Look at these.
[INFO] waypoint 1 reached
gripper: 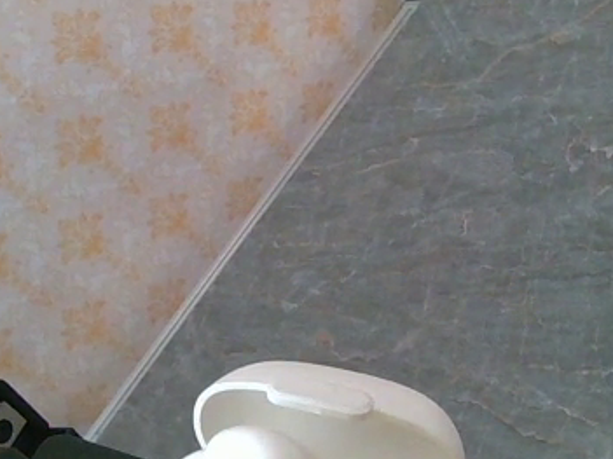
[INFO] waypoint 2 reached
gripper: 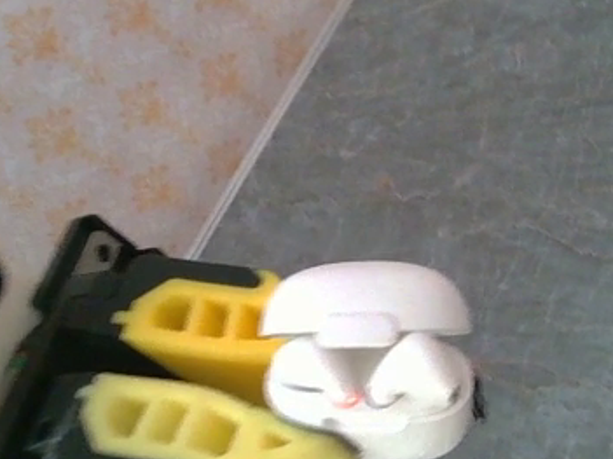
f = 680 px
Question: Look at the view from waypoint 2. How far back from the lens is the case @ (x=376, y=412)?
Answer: 14 centimetres

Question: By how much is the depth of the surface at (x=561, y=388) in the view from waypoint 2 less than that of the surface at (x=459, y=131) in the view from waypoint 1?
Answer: 17 centimetres

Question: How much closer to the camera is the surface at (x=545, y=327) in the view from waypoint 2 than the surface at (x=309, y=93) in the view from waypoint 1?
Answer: 36 centimetres

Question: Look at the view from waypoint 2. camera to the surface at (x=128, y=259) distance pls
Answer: 22 centimetres

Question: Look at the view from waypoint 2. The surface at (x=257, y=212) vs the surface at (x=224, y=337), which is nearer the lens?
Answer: the surface at (x=224, y=337)

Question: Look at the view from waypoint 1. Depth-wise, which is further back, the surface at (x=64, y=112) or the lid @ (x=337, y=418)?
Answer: the surface at (x=64, y=112)

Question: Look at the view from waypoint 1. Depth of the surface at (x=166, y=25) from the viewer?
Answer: 68 centimetres

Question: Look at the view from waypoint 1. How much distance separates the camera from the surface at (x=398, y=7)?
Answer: 84 centimetres

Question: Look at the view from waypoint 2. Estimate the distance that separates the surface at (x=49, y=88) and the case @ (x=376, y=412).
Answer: 59 centimetres

